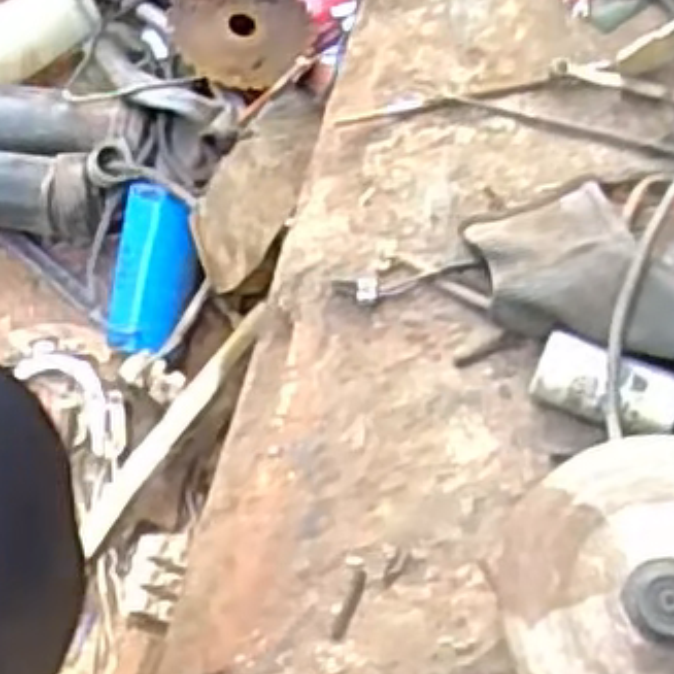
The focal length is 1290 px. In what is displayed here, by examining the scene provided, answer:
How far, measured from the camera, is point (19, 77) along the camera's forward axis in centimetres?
90.1

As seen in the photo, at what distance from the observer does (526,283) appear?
2.158ft

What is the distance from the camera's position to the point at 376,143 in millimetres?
747

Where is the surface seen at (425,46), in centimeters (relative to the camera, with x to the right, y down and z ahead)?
(5.4, -17.6, 77.3)

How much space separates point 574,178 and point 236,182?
0.700ft

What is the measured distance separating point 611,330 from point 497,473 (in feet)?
0.296

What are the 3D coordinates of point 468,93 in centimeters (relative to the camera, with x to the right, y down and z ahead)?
(7.6, -14.1, 74.7)

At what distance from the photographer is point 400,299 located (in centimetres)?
70.1

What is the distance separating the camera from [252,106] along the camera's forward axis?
0.848m

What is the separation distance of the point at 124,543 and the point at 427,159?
0.294 meters

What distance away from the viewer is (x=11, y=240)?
0.873m

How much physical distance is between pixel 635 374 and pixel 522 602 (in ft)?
0.398

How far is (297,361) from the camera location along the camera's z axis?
2.318ft

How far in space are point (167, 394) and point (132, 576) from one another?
109 mm

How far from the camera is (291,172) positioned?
0.864 m

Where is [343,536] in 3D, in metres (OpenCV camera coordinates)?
(0.002, 0.098, 0.663)

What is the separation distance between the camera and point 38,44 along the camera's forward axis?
2.919 ft

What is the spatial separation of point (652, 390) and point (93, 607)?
35.4 centimetres
